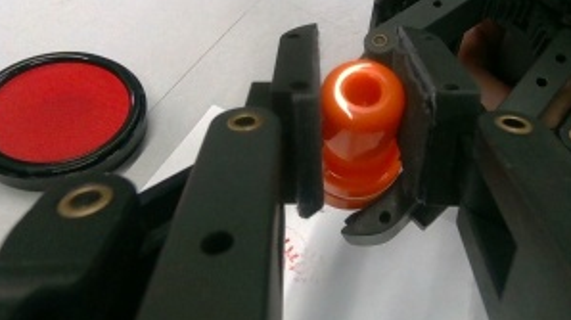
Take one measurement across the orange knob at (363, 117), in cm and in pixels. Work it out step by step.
Actual size ≈ 3.8 cm
Endpoints: (363, 60), (363, 205)
Apparent size = 205 - 60 = 145 px
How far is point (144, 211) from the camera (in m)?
0.069
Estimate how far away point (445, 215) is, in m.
0.203
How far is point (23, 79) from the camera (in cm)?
18.3
